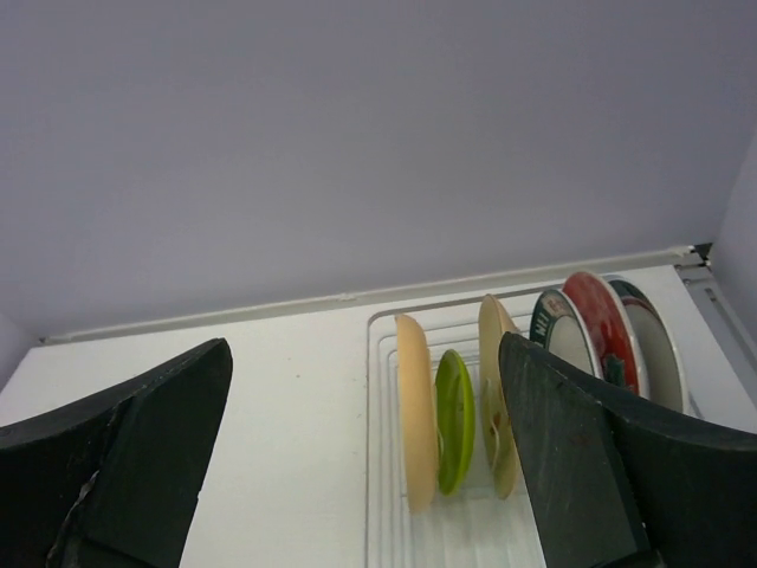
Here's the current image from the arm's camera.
Distance the end effector must still advance to draw even with the lime green plate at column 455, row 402, in m? 0.126m.
To get my fingers lined up with the dish rack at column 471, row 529, which way and how far do I move sideways, in m? 0.100m right.
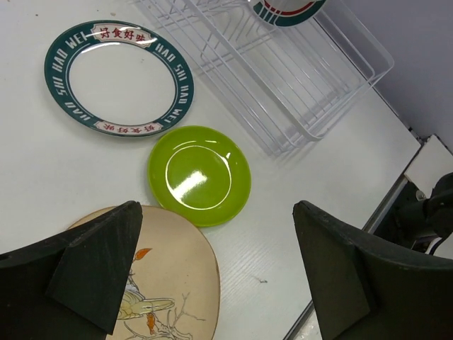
Distance the end effector must still advance to draw even with the bird plate at column 170, row 301, in m? 0.007m.
To get my fingers lined up with the bird plate at column 170, row 301, which way and how far do I move sideways, in m? 0.062m left.
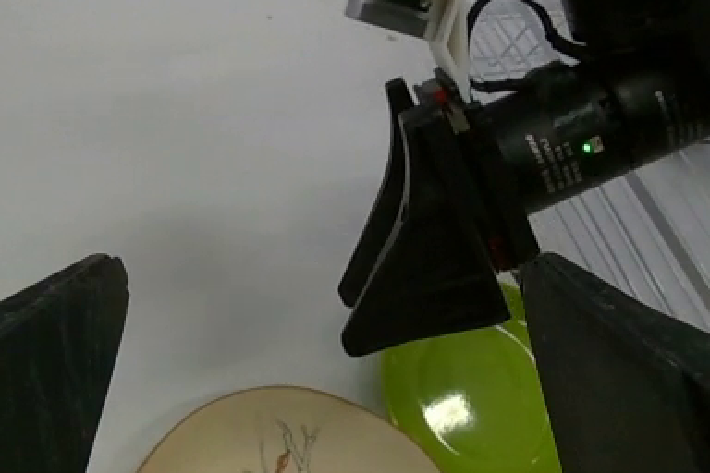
Distance the end effector must still advance to draw even with the green plate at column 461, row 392, in m? 0.107m.
To get my fingers lined up with the green plate, which way and how far do I move sideways, in m? 0.076m right.
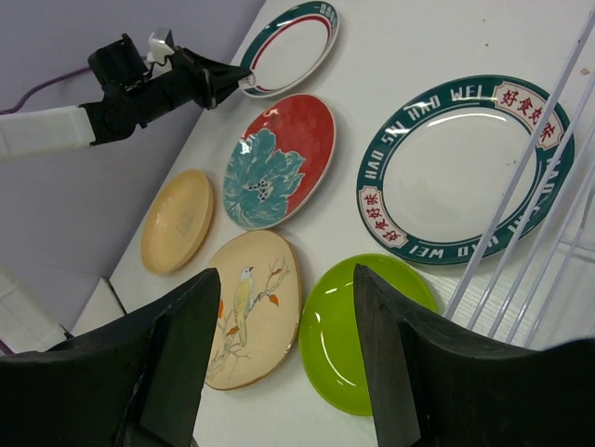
Distance the end effector must still advance to draw even with the dish rack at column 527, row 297, in m? 0.059m.
To get my fingers lined up with the dish rack, which way and how far do I move sideways, in m? 0.186m right.
